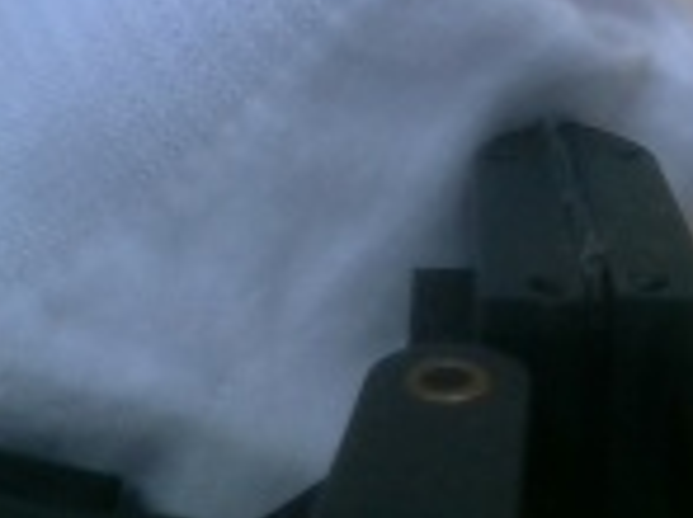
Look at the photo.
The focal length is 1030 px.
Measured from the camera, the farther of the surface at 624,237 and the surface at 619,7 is the surface at 619,7.
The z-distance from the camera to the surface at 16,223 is 103 mm.
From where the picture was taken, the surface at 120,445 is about 92 mm away.
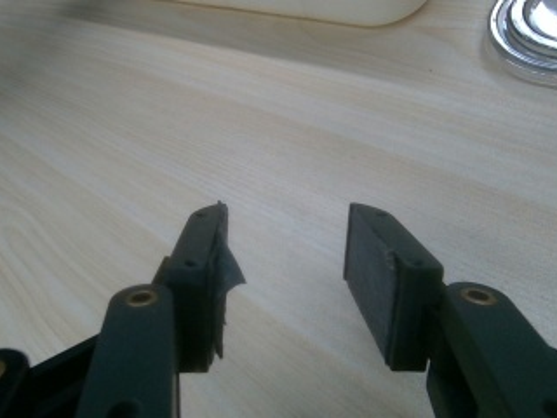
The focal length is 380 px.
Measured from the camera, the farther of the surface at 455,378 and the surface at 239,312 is the surface at 239,312.
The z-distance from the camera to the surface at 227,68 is 216 mm.
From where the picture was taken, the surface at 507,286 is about 129 mm away.
